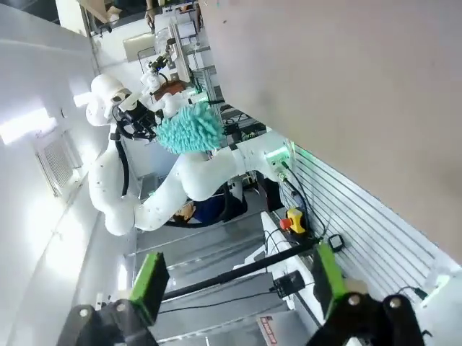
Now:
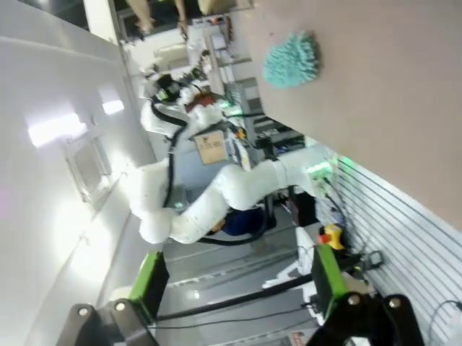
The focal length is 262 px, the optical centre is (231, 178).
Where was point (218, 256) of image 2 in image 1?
[192, 245]
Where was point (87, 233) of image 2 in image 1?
[60, 228]
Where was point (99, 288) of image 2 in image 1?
[75, 283]
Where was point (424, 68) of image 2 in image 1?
[359, 48]
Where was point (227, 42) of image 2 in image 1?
[197, 29]
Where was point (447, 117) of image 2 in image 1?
[383, 97]
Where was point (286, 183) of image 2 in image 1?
[245, 169]
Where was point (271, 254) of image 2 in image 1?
[245, 240]
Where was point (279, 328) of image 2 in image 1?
[254, 312]
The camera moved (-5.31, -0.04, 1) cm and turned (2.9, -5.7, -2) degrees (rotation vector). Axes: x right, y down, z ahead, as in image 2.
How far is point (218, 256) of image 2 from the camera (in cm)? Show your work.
Same point in image 1: (192, 245)
Lens distortion: small
Corrected for the turn = (192, 245) rotated by (-2.9, 5.7, 2) degrees = (215, 258)
Shift in x = 215 - 218 = -3 px, too small to triangulate
Estimated depth ≈ 465.4 cm
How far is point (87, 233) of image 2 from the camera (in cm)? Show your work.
Same point in image 1: (60, 228)
Lens distortion: too large to triangulate
Estimated depth ≈ 241.5 cm
